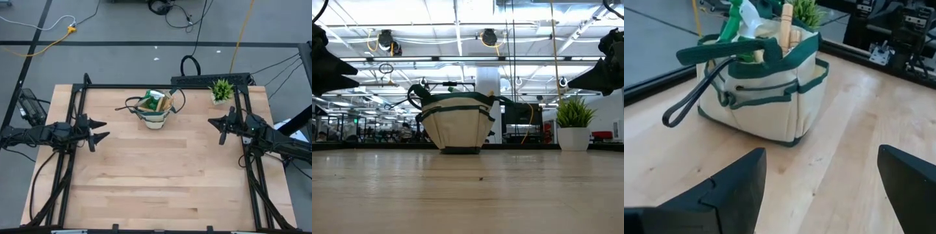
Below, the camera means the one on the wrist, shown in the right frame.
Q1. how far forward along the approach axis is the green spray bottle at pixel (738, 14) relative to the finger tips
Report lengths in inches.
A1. I'd say 8.8 in.

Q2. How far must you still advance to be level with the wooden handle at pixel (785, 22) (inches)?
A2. It's 11.5 in.

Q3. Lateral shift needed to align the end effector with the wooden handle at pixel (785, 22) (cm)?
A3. Should be 3.2 cm left.

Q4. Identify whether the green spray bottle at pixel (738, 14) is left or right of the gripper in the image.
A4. My answer: left.

